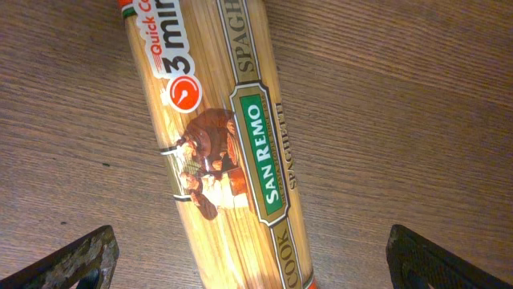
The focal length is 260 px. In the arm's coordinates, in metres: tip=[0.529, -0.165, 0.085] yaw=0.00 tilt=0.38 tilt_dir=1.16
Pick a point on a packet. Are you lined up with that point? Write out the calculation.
Packet: at (232, 152)
Spot straight below the gripper: (240, 201)
Gap right in the picture: about -0.005 m
Gap up in the picture: about 0.027 m
Picture right, in the arm's axes = (cos(yaw), sin(yaw)) = (cos(0.00), sin(0.00)) = (1.000, 0.000)
Picture up, in the arm's axes = (-sin(yaw), cos(yaw)) = (0.000, 1.000)
Move = gap right * picture right + gap up * picture up = -0.005 * (1.000, 0.000) + 0.027 * (0.000, 1.000) = (-0.005, 0.027) m
Goal = tip + move = (0.529, -0.165) + (-0.005, 0.027) = (0.524, -0.138) m
Length of the move = sqrt((-0.005)^2 + 0.027^2) = 0.027 m
Lined up (within 0.02 m)? 0.027 >= 0.02, so no
